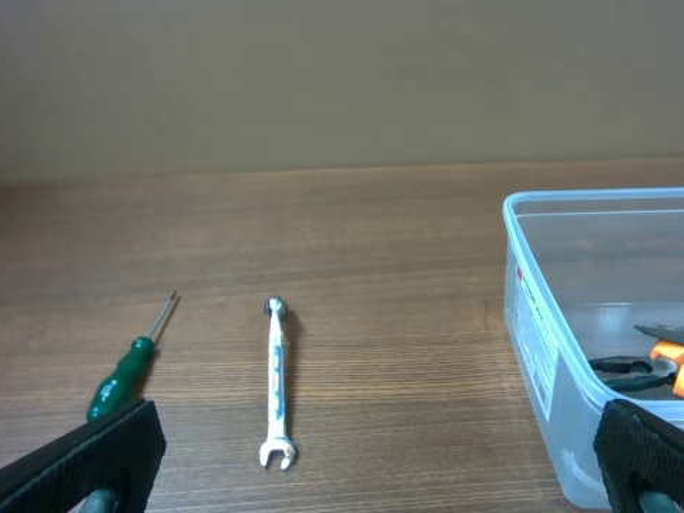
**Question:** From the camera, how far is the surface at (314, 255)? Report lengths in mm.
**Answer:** 448 millimeters.

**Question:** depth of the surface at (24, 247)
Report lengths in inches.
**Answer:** 19.9 inches.

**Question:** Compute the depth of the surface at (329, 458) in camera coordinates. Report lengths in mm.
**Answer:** 269 millimeters.

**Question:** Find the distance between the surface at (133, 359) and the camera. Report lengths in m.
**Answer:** 0.336 meters.

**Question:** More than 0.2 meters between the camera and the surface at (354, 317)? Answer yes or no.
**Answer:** Yes.

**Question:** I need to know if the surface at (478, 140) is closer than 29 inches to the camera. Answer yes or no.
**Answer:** Yes.

